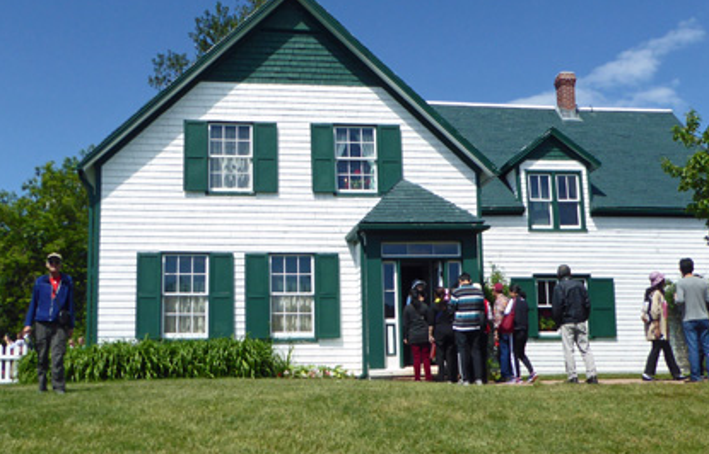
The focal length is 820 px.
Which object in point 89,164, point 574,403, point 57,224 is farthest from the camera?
point 57,224

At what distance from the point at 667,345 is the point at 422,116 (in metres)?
8.31

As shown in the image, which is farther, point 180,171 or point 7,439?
point 180,171

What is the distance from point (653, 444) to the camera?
7844 millimetres

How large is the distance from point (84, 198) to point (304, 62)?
32.5m

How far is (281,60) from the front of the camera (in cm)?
1872

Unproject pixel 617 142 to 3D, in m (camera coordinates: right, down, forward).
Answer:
(7.94, -2.55, 24.71)

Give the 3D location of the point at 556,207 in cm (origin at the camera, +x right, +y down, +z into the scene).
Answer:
(525, -51, 2134)

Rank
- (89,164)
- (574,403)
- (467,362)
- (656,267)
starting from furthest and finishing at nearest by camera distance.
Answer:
(656,267)
(89,164)
(467,362)
(574,403)

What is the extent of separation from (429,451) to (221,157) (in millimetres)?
11975

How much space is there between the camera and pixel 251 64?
60.9 ft

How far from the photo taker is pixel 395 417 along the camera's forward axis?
28.9 ft

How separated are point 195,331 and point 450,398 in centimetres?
876

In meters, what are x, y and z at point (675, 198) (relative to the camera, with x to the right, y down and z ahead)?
(8.65, -0.76, 22.06)

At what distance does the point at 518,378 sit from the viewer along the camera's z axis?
46.6 feet

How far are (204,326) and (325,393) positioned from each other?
748 centimetres

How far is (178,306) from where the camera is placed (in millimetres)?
17520

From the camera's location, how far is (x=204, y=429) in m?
8.20

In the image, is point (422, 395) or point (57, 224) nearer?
point (422, 395)

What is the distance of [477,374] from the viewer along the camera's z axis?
1318cm

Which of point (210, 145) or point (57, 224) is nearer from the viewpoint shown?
point (210, 145)

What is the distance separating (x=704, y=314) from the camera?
41.2 feet

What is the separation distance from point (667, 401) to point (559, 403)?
1334 mm
